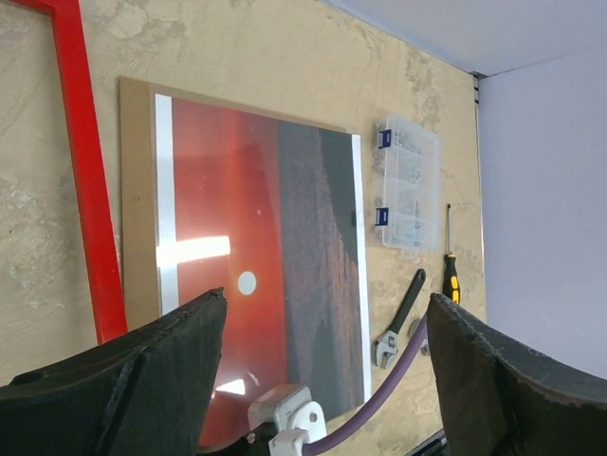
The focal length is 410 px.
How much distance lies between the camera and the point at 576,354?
2.533 ft

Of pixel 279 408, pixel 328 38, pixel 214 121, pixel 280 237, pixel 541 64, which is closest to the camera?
pixel 279 408

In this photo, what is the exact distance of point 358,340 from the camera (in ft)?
1.94

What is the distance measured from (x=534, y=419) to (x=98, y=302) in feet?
1.22

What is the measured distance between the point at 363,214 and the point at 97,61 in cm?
37.6

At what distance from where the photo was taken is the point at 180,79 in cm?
44.1

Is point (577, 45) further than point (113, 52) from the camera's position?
Yes

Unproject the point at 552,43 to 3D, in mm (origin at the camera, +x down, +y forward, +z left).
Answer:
(-356, 734, -480)

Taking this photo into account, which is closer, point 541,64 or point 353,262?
point 353,262

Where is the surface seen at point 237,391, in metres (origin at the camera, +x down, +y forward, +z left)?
(0.182, 0.461, 0.072)

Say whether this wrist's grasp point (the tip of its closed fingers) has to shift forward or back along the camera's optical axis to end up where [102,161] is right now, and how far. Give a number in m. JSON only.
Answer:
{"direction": "forward", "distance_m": 0.226}

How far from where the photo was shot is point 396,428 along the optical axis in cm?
64.0

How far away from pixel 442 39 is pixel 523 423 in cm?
78.2

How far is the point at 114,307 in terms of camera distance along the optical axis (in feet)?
1.23

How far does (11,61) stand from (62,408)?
0.38 meters

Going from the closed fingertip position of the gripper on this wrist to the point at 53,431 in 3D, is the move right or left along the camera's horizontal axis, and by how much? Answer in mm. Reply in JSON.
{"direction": "left", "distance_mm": 45}

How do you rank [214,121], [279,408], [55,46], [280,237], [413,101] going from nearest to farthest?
[279,408], [55,46], [214,121], [280,237], [413,101]

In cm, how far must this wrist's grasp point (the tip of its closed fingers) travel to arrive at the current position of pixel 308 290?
38.9

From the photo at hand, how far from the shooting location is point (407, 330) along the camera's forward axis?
0.67m

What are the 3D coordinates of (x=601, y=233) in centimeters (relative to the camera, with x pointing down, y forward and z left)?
(1.0, 73.5, -58.5)

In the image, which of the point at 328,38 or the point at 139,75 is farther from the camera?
the point at 328,38

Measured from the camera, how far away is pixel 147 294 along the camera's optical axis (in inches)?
16.00

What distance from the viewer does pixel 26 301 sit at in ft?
1.15

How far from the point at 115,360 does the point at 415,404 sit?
0.69 metres

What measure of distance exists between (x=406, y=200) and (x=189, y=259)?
343 mm

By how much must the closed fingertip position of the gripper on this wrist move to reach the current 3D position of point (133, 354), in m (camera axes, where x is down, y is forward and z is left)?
(0.001, -0.059, 0.044)

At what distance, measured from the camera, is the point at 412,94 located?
70.8 centimetres
